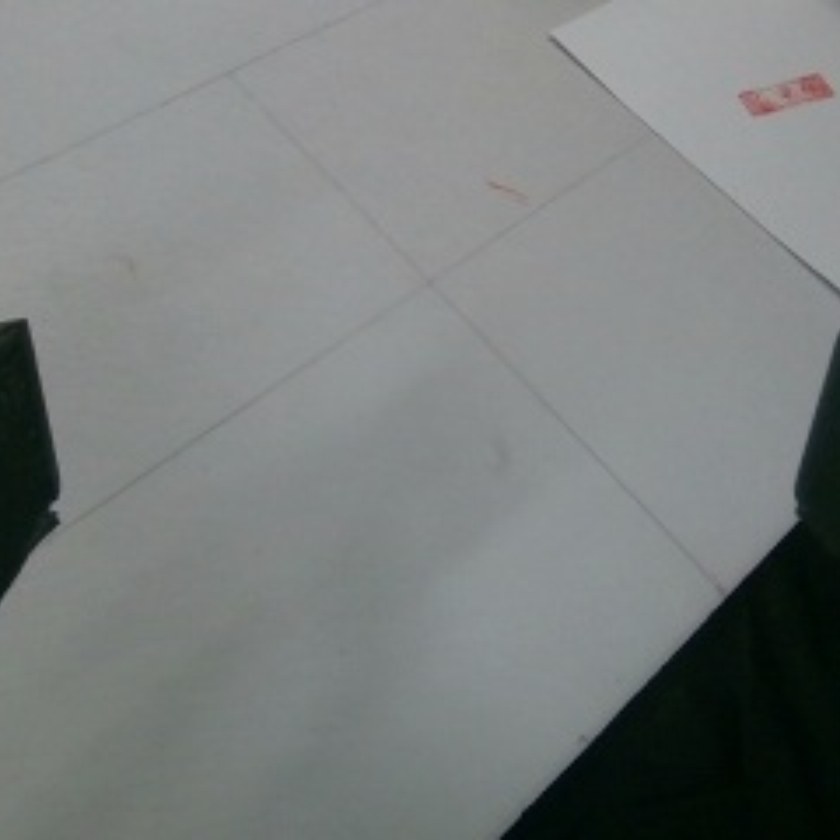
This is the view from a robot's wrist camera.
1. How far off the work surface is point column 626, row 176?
0.000 metres.
